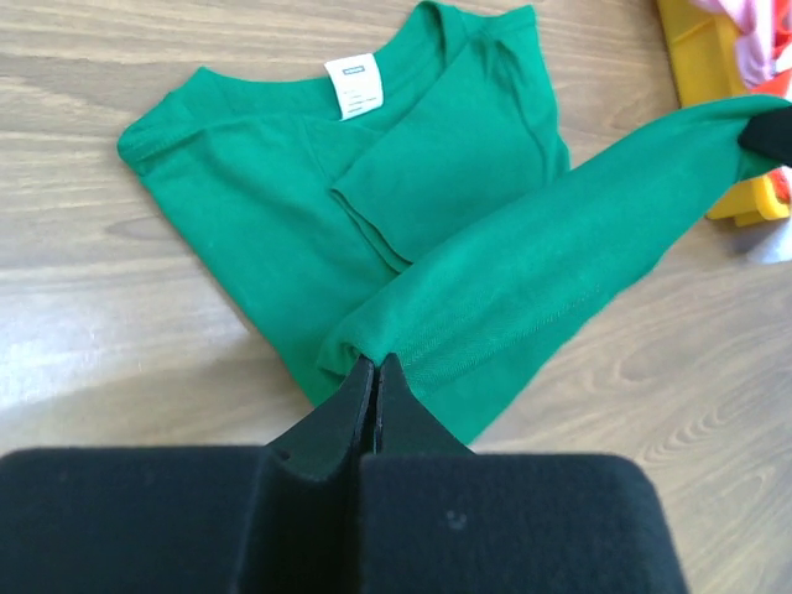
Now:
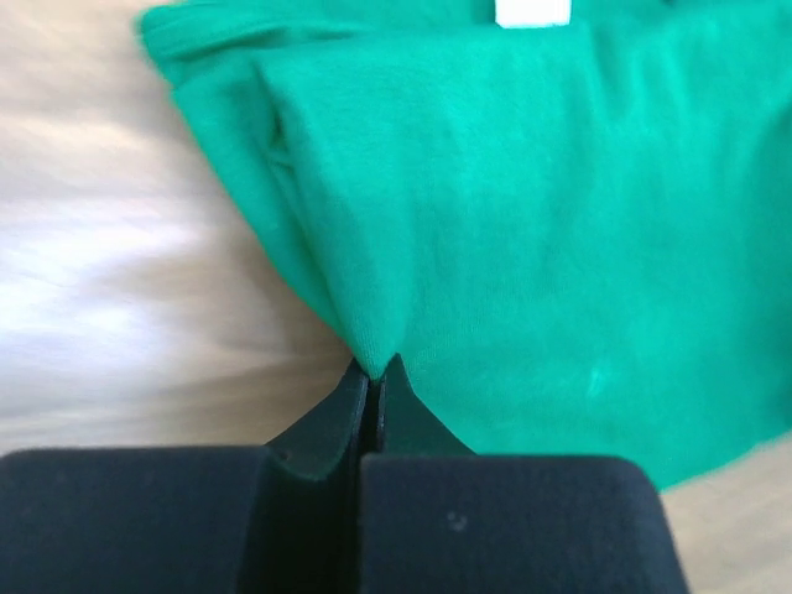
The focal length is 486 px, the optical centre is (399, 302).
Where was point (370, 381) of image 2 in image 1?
on the gripper
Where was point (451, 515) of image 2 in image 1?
on the gripper
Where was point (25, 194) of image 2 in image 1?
out of view
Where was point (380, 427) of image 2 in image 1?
on the gripper
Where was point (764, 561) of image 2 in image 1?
[547, 416]
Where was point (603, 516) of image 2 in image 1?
on the gripper
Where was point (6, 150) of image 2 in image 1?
out of view
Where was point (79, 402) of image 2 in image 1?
out of view
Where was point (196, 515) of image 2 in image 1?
on the gripper
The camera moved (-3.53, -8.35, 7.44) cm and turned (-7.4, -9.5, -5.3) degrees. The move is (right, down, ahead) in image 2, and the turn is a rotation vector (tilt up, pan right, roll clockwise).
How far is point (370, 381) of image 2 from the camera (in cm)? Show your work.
Same point in image 1: it moves with the camera, so can't triangulate
Estimated depth ~ 11.9 cm
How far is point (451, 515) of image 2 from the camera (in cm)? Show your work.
Same point in image 1: it moves with the camera, so can't triangulate
Estimated depth ~ 3.1 cm
